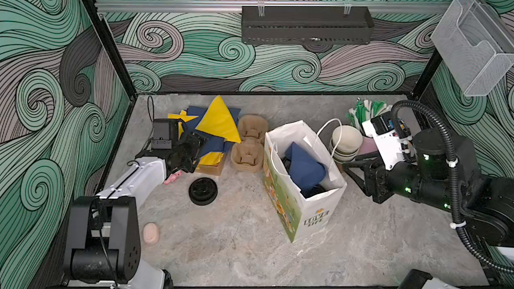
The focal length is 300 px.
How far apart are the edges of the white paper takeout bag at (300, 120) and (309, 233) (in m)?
0.297
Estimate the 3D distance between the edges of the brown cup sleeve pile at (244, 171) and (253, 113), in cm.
22.7
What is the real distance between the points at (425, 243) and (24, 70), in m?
1.142
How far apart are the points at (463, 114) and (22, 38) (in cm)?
129.1
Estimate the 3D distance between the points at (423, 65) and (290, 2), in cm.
60.3
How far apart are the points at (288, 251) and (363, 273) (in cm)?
20.7
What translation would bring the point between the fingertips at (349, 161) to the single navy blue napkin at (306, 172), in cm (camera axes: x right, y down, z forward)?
-6.2, 5.3, 16.9
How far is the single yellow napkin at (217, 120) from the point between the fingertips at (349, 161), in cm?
57.0
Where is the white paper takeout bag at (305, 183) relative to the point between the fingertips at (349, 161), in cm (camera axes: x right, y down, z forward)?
-6.6, 7.7, 15.5
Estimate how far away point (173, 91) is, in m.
1.294
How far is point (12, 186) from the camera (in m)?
0.683
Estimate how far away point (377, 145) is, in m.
0.509
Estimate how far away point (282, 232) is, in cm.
87.0
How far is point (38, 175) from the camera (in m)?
0.760
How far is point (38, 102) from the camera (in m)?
0.759
